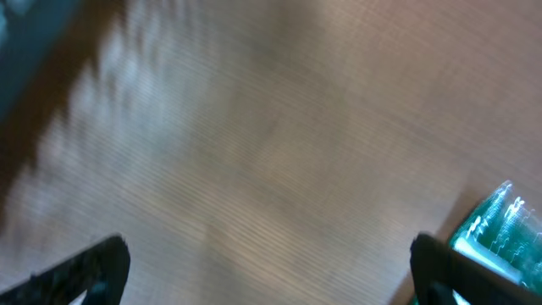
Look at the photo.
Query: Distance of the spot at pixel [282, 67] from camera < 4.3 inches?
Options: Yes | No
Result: No
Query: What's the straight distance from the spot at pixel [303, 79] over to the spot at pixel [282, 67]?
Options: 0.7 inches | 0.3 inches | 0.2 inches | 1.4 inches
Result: 0.7 inches
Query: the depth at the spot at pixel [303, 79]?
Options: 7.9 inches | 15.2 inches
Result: 7.9 inches
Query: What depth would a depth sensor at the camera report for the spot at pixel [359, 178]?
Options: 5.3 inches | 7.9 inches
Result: 7.9 inches
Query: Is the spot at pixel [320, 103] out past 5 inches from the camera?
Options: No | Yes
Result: Yes
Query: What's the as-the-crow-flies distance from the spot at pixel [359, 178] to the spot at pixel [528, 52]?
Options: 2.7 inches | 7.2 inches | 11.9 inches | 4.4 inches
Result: 7.2 inches
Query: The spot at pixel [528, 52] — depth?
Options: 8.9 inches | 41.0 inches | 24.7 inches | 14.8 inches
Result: 8.9 inches
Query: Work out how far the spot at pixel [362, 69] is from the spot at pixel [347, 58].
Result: 0.6 inches
